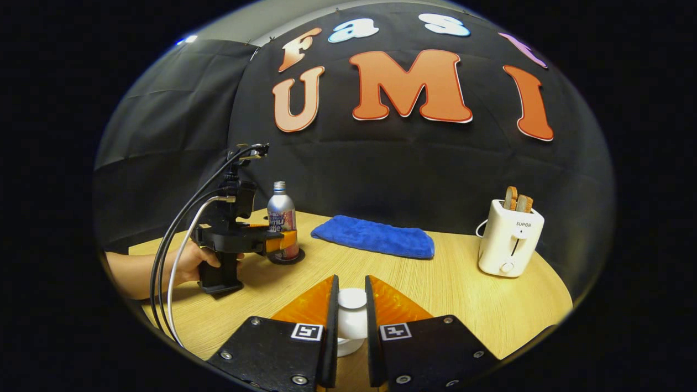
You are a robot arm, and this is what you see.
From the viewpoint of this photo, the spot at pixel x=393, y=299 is 99 mm away.
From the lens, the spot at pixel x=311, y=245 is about 449 mm away.
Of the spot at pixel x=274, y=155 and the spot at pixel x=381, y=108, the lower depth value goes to the spot at pixel x=381, y=108.
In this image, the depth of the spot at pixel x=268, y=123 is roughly 678 mm.
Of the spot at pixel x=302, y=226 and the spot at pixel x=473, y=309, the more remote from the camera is the spot at pixel x=302, y=226.
